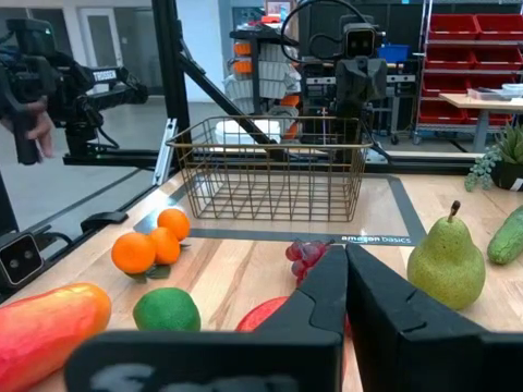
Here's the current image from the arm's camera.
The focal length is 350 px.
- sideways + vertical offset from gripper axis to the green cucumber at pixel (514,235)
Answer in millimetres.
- right 242 millimetres, then down 138 millimetres
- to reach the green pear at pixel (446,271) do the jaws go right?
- yes
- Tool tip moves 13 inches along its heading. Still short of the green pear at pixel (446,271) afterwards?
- no
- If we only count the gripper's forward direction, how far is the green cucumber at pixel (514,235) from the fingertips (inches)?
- about 11.4 inches
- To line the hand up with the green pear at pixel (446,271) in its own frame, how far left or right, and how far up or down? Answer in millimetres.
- right 115 millimetres, then down 120 millimetres
